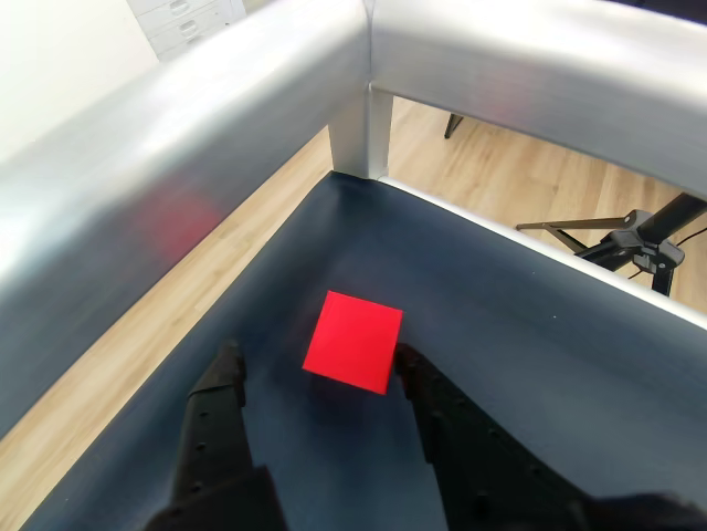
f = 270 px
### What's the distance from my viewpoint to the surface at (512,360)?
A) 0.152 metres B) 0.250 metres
A

